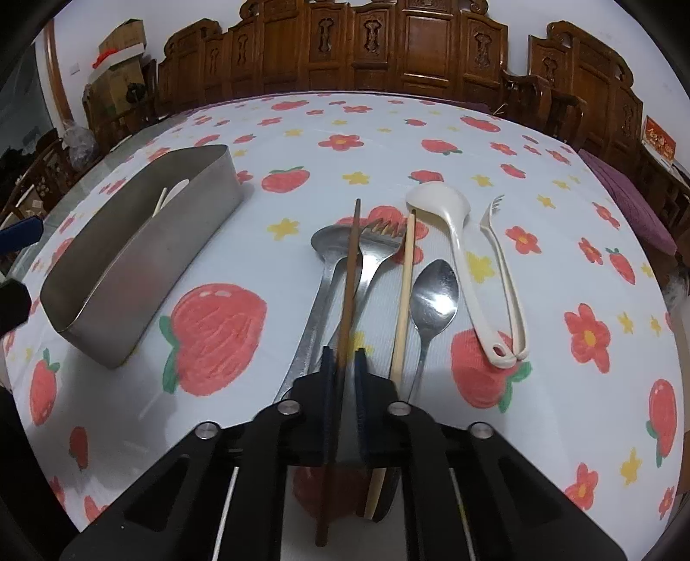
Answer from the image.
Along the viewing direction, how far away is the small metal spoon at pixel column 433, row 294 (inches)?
~5.7 inches

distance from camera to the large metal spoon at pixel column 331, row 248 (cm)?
~17.1 centimeters

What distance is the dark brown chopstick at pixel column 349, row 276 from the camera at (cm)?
~15.2 centimeters

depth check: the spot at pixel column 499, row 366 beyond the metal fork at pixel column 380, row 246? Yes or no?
No

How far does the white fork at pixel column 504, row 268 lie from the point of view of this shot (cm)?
~16.6 centimeters

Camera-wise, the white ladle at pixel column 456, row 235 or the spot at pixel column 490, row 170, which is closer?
The white ladle at pixel column 456, row 235

